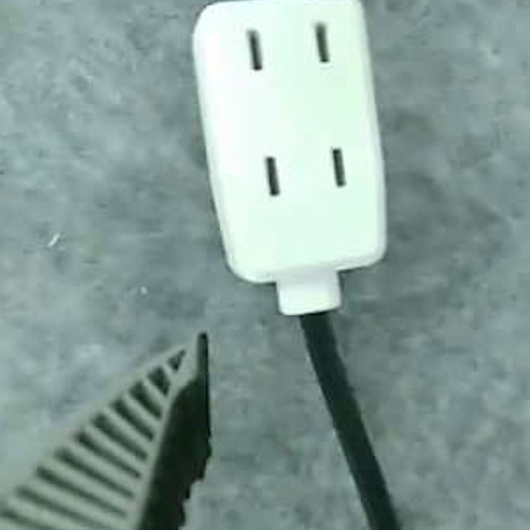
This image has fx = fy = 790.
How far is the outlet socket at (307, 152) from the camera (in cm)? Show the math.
Real size ≈ 3.1 cm
Edge pixels: (208, 165), (381, 143)
Size in the image = sqrt((381 - 208)^2 + (165 - 143)^2) = 174 px
Depth = focal length * real size / size in the image = 790 * 3.1 / 174 = 14.1 cm
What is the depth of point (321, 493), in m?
0.160
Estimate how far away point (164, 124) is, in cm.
15.6
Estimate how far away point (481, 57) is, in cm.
16.9
